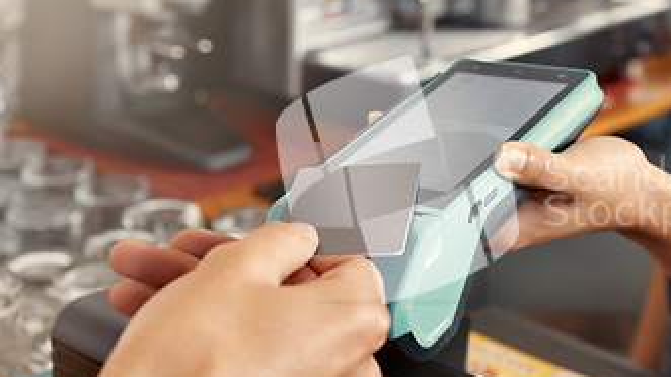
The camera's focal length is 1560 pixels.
Input: Is the credit card more than 2 m from where the picture was taken? Return a boolean.
Output: False
Input: Does pixel (3, 341) appear closer to the camera than pixel (169, 339) in this picture? Return a boolean.
Output: False
Input: Need depth of pixel (207, 367) from the camera. No need to be exact.
Output: 0.80 m
Input: What's the spatial distance between the credit card @ (355, 207) and pixel (207, 367)? No need to be exact.
Output: 0.13 m
